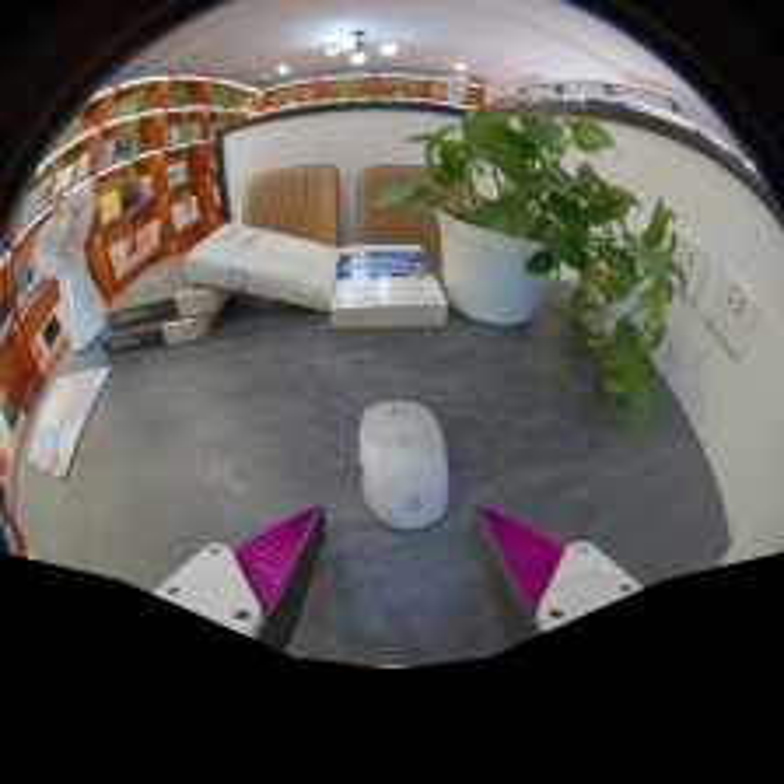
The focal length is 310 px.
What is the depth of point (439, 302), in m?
0.354
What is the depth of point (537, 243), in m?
0.276
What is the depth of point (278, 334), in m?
0.356
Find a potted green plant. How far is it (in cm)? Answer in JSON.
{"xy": [512, 218], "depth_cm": 21.6}
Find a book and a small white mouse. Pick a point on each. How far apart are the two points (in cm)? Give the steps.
Book: pixel (372, 285), depth ~ 38.1 cm
Small white mouse: pixel (400, 446), depth ~ 20.8 cm
Gap in the image plane ~ 17.8 cm
Depth gap = 38.1 - 20.8 = 17.3 cm
Straight-line distance = sqrt(gap in the image plane**2 + depth gap**2) = sqrt(17.8**2 + 17.3**2) = 24.8 cm
